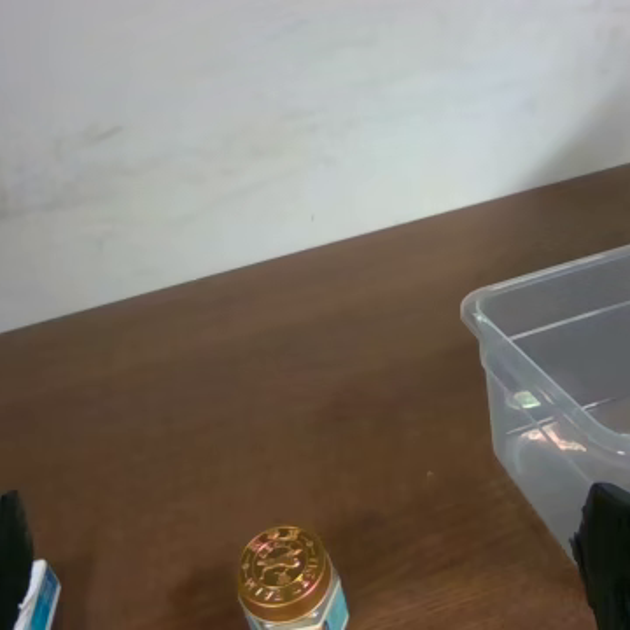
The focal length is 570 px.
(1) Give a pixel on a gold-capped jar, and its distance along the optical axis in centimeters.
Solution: (287, 581), 22 cm
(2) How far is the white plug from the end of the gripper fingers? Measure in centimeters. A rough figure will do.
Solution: There isn't a white plug in this view.
